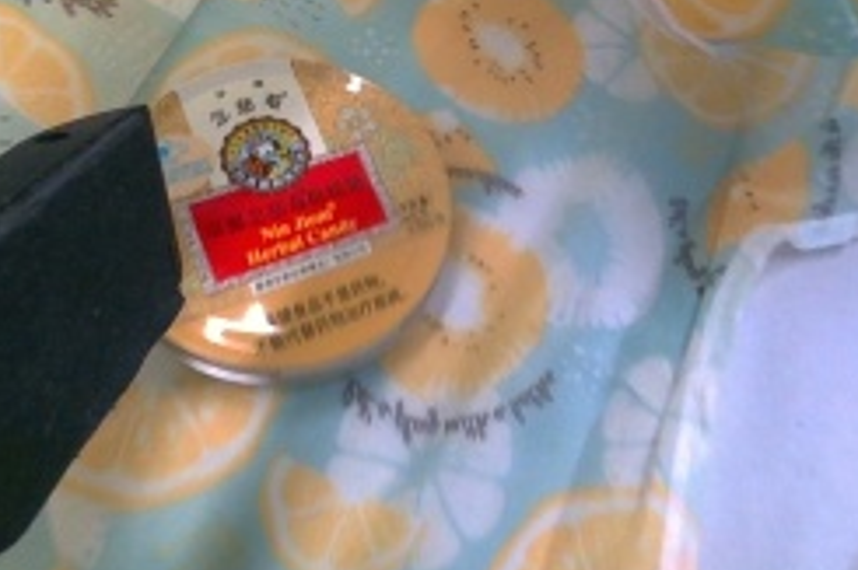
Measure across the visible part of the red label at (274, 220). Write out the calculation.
Real span ≈ 3.6 cm
Opposite edges: (201, 246), (373, 187)
Span in the image = √((373 − 201)² + (246 − 187)²) = 182 px
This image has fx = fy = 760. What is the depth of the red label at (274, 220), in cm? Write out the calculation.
Depth = focal length × real span ÷ span in the image = 760 × 3.6 ÷ 182 = 15.0 cm
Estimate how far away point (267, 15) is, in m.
0.201
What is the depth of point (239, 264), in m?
0.149
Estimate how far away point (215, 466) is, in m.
0.154
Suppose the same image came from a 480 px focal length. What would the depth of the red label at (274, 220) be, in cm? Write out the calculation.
Depth = focal length × real span ÷ span in the image = 480 × 3.6 ÷ 182 = 9.5 cm
